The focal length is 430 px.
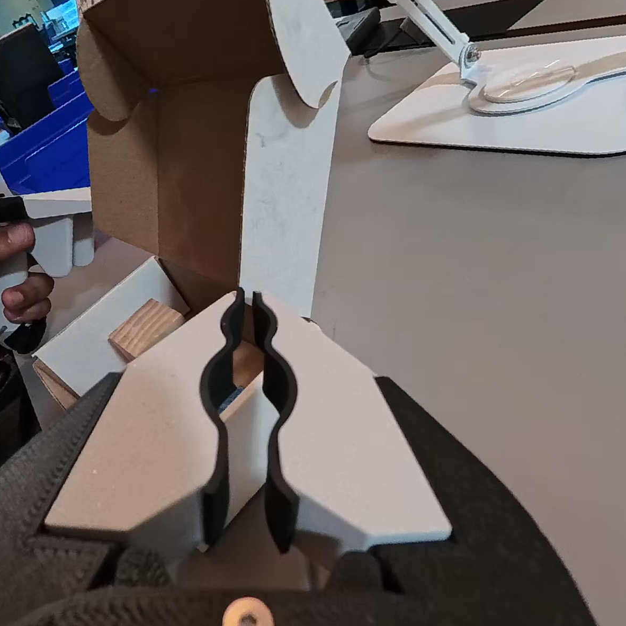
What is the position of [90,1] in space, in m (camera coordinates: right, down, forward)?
(-0.614, -0.838, 1.107)

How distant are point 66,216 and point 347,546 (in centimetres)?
29.0

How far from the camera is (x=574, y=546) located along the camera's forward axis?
15.8cm

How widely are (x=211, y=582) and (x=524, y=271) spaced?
224 mm

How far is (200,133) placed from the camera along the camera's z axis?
0.228 m

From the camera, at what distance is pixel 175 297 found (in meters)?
0.291

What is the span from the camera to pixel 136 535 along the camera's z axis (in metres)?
0.059

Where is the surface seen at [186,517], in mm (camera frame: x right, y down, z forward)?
(-21, 33, 64)

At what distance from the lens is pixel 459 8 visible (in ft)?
2.031

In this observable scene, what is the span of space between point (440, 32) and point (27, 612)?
1.582 ft

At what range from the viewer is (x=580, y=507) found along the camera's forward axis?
0.166 meters

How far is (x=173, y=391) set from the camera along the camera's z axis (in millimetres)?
85

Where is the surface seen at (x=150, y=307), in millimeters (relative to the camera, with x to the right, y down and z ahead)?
(-108, -3, 264)

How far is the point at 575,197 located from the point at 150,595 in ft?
1.020

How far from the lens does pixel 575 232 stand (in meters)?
0.266

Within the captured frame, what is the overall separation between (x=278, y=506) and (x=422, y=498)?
0.024 m

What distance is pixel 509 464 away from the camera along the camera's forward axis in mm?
183
